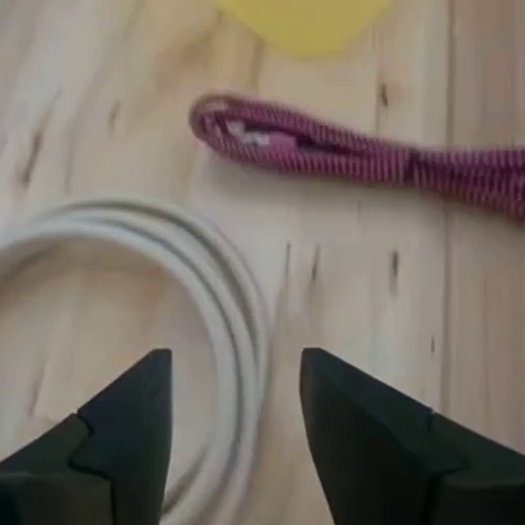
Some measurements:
What's the along-axis gap between the gripper tips and the coil seen at (x=228, y=306)?
Around 0.075 meters

